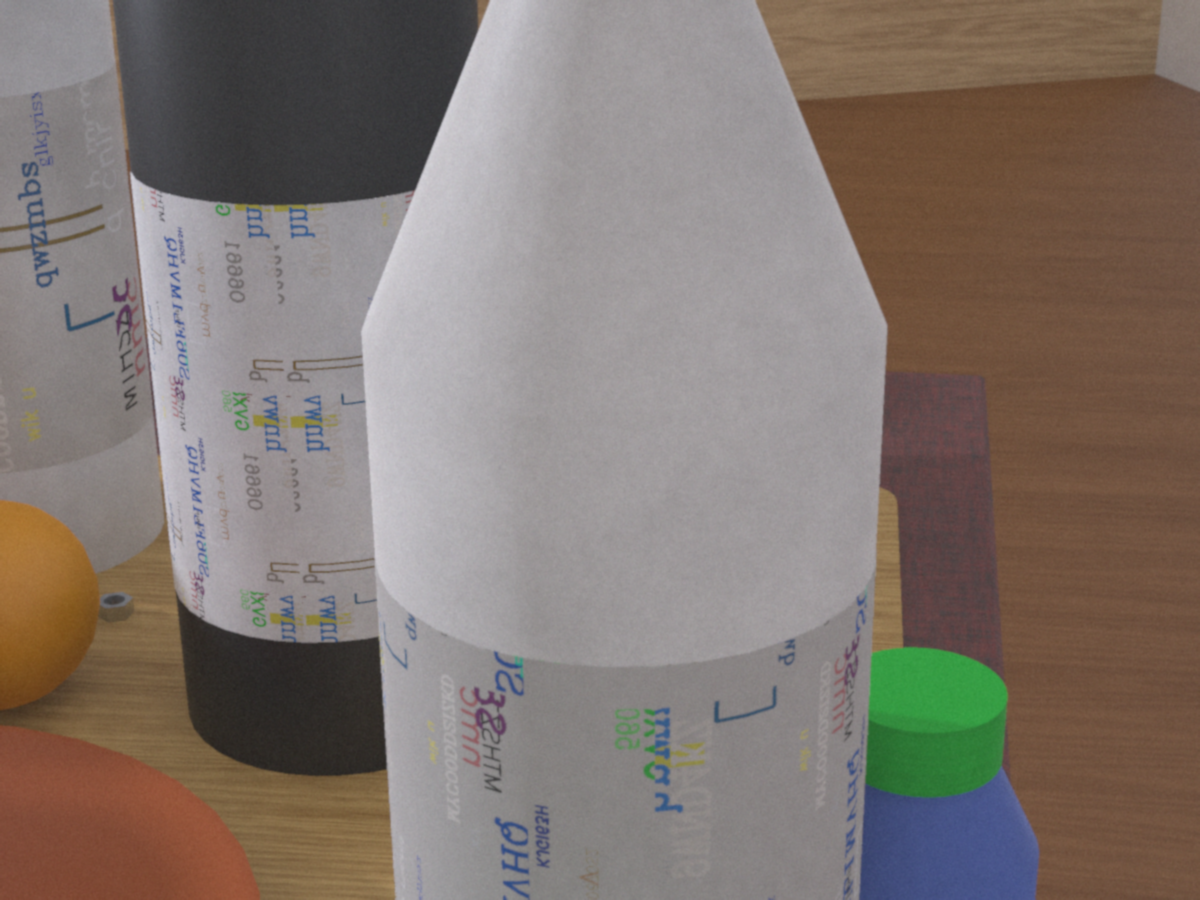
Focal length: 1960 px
Input: How far is the nut located at (115,607) from where the picture was taken?
Output: 23.4 inches, roughly.
Input: Distance between the nut located at (115,607) and point (845,206) please
Output: It's about 120.6 inches.
Input: Which sits further from the lens, point (436,470) or point (1199,725)?
Output: Point (1199,725), by depth.
Input: How distant is point (537,197) from point (1199,725)?
Output: 69.9 inches
Input: i need the depth for point (845,206)
Output: Estimated at 140.1 inches.
Input: What is the depth value of point (704,810)?
Output: Somewhere near 10.9 inches.
